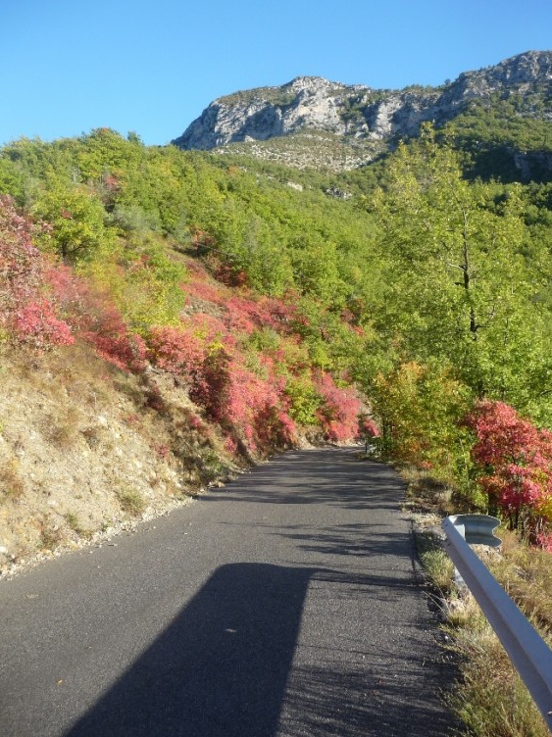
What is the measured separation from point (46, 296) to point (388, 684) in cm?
1158

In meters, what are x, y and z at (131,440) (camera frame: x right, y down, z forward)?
(-3.41, 1.70, 11.09)

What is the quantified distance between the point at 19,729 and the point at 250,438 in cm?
1756

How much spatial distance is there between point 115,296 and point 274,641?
1423 cm

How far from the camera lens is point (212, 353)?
17687 millimetres

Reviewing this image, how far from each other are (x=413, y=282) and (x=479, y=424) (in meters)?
6.41

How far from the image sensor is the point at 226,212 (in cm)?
4852

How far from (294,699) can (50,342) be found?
9179 millimetres

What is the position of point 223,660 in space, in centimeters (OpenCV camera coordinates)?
(-41, 226, 365)

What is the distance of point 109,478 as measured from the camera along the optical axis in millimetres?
9136

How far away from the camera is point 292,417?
28512 mm

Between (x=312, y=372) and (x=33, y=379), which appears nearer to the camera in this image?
(x=33, y=379)

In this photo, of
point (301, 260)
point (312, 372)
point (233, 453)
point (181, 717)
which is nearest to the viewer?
point (181, 717)

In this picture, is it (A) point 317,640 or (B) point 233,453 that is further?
(B) point 233,453

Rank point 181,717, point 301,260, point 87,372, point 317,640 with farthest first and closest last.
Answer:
point 301,260, point 87,372, point 317,640, point 181,717

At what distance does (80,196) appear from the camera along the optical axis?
23739 millimetres

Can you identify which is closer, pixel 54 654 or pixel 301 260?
pixel 54 654

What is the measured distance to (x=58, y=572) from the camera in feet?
19.3

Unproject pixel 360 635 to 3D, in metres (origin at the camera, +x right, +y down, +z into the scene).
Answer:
(0.70, 2.22, 3.89)

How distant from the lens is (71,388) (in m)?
10.4

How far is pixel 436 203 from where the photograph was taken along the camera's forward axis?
14369mm

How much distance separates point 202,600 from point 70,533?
132 inches

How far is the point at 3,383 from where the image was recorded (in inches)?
340
